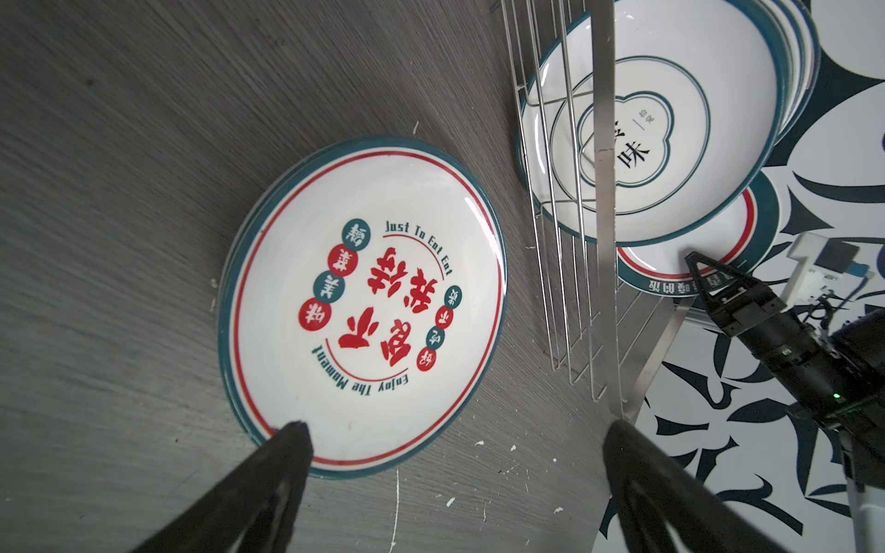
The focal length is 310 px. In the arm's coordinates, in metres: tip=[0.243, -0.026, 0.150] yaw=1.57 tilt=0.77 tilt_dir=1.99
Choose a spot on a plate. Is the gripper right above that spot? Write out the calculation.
Plate: at (361, 306)
Where the gripper would land: (316, 331)
Offset right in the image ≈ 0.028 m
Offset up in the image ≈ 0.008 m
Image right, in the arm's axes = (cos(yaw), sin(yaw)) = (cos(1.57), sin(1.57)) = (0.001, 1.000)
Image up, in the arm's axes = (-sin(yaw), cos(yaw)) = (-1.000, 0.001)
Move = offset right × image right + offset up × image up = 0.028 × (0.001, 1.000) + 0.008 × (-1.000, 0.001) = (-0.008, 0.028) m
New position = tip + move = (0.243, -0.026) + (-0.008, 0.028) = (0.235, 0.002) m
Distance to move = √((-0.008)² + 0.028²) = 0.029 m
Lined up (within 0.02 m)? 0.029 ≥ 0.02, so no
